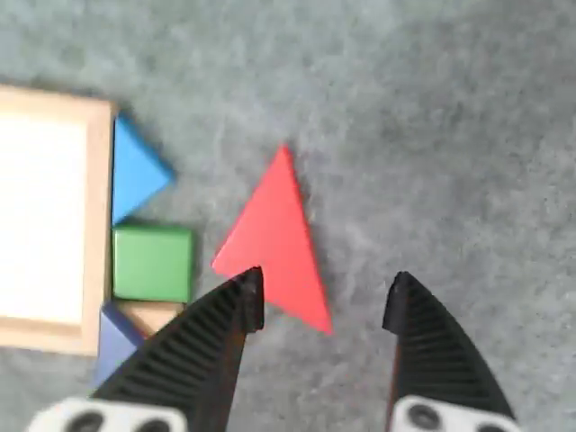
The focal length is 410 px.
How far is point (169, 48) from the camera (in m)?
0.171
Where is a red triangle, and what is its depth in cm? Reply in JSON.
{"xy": [268, 238], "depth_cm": 19.4}
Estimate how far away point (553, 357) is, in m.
0.223
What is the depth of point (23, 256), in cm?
19.4
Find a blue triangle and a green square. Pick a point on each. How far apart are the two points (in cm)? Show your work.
Blue triangle: at (140, 175), depth: about 18.1 cm
Green square: at (153, 256), depth: about 19.2 cm
Offset across the image: about 3.7 cm
Depth offset = 19.2 - 18.1 = 1.1 cm
Straight-line distance = sqrt(offset across the image^2 + depth offset^2) = sqrt(3.7^2 + 1.1^2) = 3.9 cm
